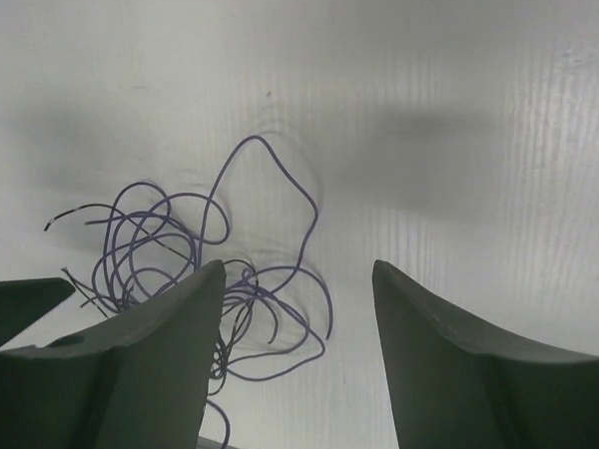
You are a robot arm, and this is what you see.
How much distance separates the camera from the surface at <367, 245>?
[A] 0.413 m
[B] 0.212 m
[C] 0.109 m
B
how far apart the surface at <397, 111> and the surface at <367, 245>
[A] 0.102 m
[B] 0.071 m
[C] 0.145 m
B
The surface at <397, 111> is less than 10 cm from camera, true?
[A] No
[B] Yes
A
